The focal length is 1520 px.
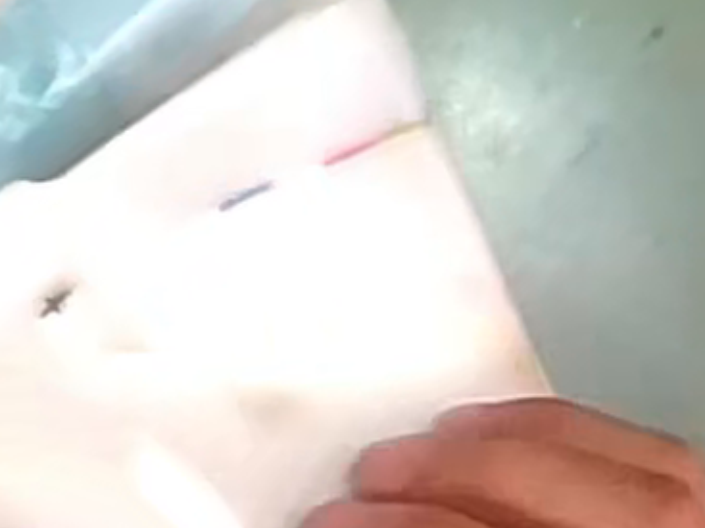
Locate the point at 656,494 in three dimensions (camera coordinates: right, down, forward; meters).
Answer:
(0.048, 0.037, 0.247)

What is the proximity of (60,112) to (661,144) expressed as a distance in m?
0.51

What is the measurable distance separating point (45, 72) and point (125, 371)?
53 millimetres

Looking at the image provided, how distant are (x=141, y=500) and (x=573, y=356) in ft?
1.61

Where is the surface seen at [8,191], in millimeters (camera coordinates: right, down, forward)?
(-59, -12, 258)

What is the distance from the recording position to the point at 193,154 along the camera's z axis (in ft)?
0.86

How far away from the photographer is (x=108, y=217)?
268mm

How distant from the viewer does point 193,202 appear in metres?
0.27

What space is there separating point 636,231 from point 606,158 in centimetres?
3.7

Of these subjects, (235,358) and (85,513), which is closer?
(85,513)

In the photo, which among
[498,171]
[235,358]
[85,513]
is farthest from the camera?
[498,171]

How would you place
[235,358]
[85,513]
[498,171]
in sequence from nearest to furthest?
1. [85,513]
2. [235,358]
3. [498,171]

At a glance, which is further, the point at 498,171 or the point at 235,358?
the point at 498,171

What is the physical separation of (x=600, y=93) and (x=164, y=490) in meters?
0.52

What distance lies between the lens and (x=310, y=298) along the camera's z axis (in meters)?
0.30

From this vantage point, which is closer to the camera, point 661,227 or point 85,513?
point 85,513

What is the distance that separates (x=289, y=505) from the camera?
0.830 ft

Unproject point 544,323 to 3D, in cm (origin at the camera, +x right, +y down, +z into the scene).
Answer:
(8.9, 2.7, 71.5)

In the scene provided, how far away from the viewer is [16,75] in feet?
0.84

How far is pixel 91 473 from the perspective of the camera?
24.3cm

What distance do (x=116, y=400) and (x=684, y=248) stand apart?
515mm

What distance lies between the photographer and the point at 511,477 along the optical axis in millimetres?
249

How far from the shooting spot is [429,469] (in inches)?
9.92
